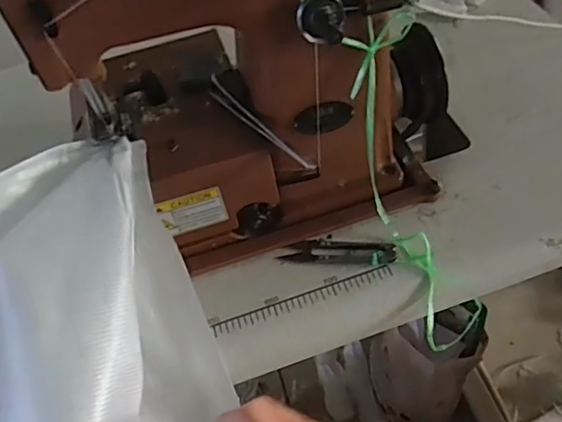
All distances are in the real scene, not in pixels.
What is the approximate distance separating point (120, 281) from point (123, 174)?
0.085 meters

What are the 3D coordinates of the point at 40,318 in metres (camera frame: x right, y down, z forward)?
(-0.153, 0.070, 0.366)

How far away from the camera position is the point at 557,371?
3.560 feet

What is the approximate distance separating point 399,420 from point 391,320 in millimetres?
637

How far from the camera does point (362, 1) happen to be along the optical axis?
0.385 metres

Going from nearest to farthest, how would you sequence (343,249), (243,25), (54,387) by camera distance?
(54,387) → (243,25) → (343,249)

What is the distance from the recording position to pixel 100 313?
0.373 metres

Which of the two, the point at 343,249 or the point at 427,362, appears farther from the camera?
the point at 427,362

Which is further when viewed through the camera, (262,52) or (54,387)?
(262,52)

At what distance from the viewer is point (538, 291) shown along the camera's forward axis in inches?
51.83

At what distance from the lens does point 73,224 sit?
398mm

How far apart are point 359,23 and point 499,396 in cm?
90.2

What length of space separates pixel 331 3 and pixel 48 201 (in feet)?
0.789

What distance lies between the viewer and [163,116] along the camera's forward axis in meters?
0.483

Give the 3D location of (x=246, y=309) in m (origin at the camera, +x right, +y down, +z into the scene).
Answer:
(-0.027, 0.082, 0.452)

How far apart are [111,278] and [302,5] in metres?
0.225

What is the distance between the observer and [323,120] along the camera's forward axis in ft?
1.535

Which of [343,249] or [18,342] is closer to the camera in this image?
[18,342]

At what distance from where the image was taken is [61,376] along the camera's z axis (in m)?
0.352

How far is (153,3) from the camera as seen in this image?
380mm

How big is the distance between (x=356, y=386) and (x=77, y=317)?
84.1 cm

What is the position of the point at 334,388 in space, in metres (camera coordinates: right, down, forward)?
(0.111, 0.362, 1.089)

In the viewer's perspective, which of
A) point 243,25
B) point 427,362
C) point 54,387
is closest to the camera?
point 54,387
